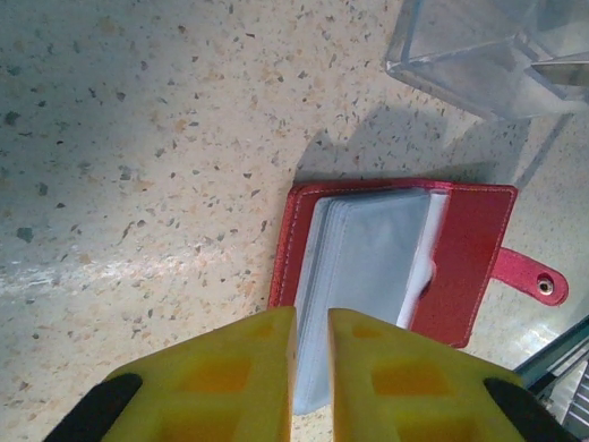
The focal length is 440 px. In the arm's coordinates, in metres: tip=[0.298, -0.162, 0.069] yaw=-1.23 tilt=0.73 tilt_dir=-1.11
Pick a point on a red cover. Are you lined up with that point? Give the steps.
Red cover: at (478, 210)
Where the gripper would land if lowered straight down: (183, 225)
Error right in the picture ≈ 0.157 m
Error up in the picture ≈ -0.044 m (measured parallel to the ground, though from here the point appears above the landing spot)
Picture right, in the arm's axes = (cos(yaw), sin(yaw)) = (cos(-1.23), sin(-1.23)) = (0.334, -0.942)
Picture up, in the arm's axes = (-sin(yaw), cos(yaw)) = (0.942, 0.334)
Move = error right × picture right + error up × picture up = 0.157 × (0.334, -0.942) + (-0.044) × (0.942, 0.334) = (0.011, -0.163) m
New position = tip + move = (0.298, -0.162) + (0.011, -0.163) = (0.309, -0.325) m
Distance to move = √(0.011² + (-0.163)²) = 0.163 m
Lined up (within 0.02 m)? 0.163 ≥ 0.02, so no
